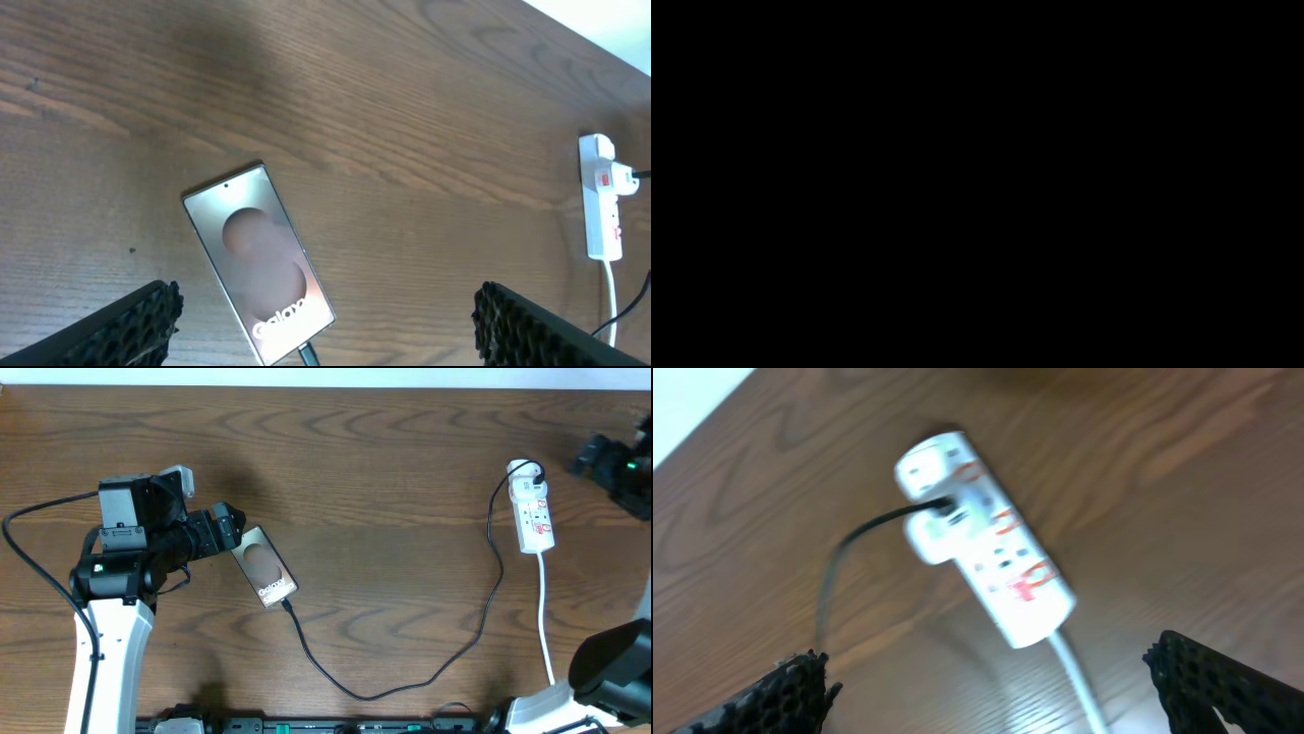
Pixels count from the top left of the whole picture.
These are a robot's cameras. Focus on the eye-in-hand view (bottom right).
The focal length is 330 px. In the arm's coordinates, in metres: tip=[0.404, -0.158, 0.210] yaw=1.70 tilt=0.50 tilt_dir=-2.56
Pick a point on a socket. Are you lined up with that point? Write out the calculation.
Socket: pixel (989, 551)
Going straight down, the gripper lands at: (1029, 593)
Error right in the picture ≈ -0.035 m
Error up in the picture ≈ 0.036 m
Picture right, in the arm's axes = (cos(yaw), sin(yaw)) = (cos(1.70), sin(1.70)) = (-0.129, 0.992)
Picture up, in the arm's axes = (-sin(yaw), cos(yaw)) = (-0.992, -0.129)
Move = error right × picture right + error up × picture up = -0.035 × (-0.129, 0.992) + 0.036 × (-0.992, -0.129) = (-0.031, -0.039) m
Target = tip + move = (0.404, -0.158) + (-0.031, -0.039) = (0.373, -0.197) m
Distance to move = √((-0.031)² + (-0.039)²) = 0.050 m
Lined up (within 0.02 m)? 0.050 ≥ 0.02, so no
